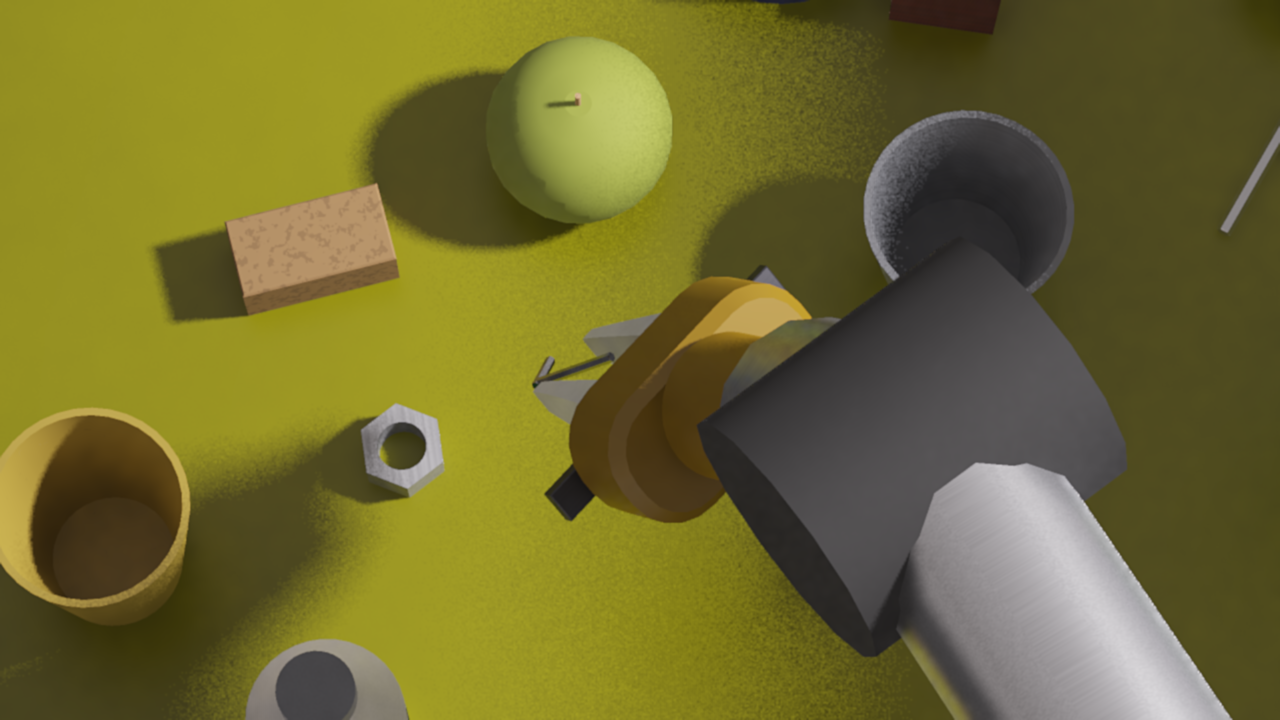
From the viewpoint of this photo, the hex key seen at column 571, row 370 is 1.77 m away.
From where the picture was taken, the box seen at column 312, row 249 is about 1.87 m away.
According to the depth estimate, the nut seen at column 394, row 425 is 1.86 m from the camera.
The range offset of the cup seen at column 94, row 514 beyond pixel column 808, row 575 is 0.32 m.
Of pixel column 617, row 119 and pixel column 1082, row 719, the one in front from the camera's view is pixel column 1082, row 719.
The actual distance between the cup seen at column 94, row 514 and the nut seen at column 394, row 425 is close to 0.13 m.
